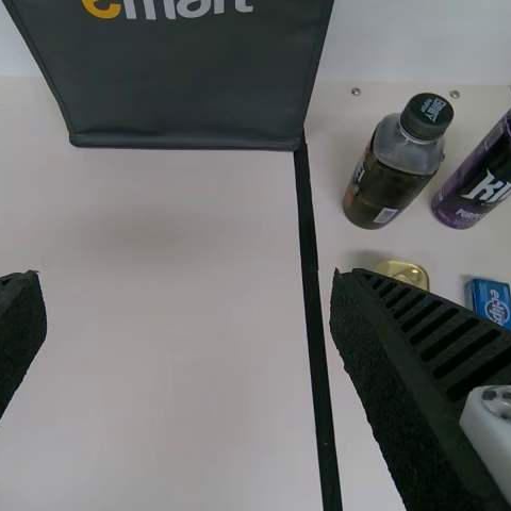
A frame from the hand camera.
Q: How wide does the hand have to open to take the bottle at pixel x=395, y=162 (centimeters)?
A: Just about 6.6 cm.
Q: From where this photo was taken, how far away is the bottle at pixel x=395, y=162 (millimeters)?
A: About 390 mm.
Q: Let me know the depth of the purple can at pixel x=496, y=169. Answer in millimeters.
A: About 399 mm.
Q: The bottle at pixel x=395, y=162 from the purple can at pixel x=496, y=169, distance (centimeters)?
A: Around 10.3 cm.
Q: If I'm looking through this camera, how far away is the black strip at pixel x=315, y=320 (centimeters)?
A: Somewhere near 45.1 cm.
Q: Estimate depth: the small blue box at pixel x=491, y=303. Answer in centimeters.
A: Maybe 43.0 cm.
